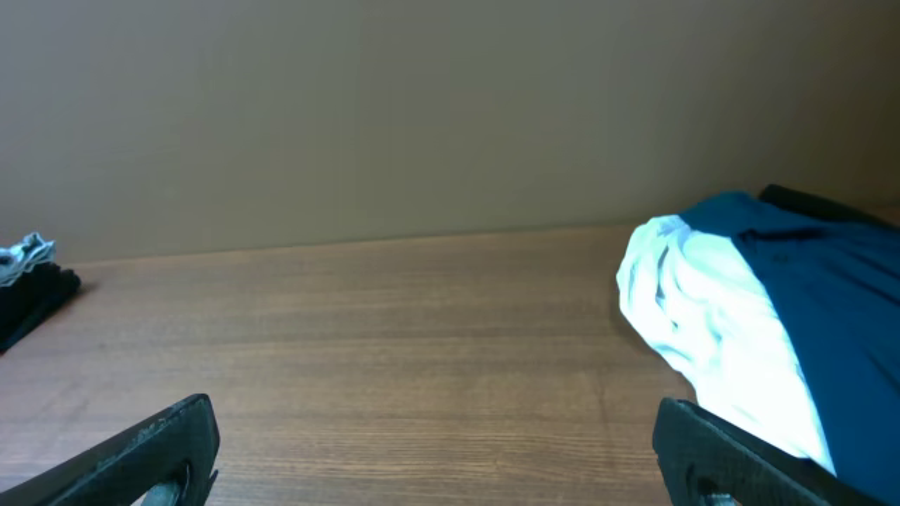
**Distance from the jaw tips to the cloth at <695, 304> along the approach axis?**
0.268 meters

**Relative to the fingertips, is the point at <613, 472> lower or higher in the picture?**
lower

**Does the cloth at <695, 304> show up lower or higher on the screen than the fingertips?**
higher

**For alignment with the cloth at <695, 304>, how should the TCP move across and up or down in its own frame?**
right: 0.214 meters, down: 0.133 meters

